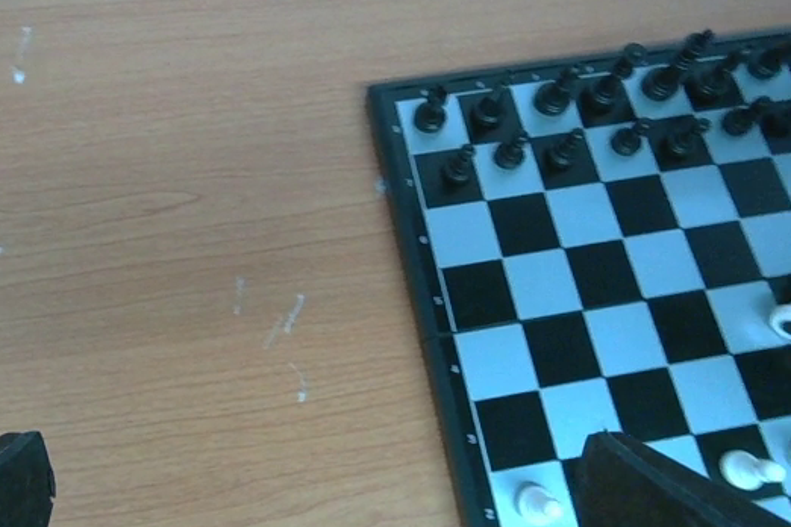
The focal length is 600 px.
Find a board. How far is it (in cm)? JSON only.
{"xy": [599, 294], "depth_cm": 28.6}
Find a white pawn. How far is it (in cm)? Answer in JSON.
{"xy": [744, 471], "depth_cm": 25.5}
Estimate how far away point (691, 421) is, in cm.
26.7
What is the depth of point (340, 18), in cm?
35.7
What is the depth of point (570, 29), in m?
0.355
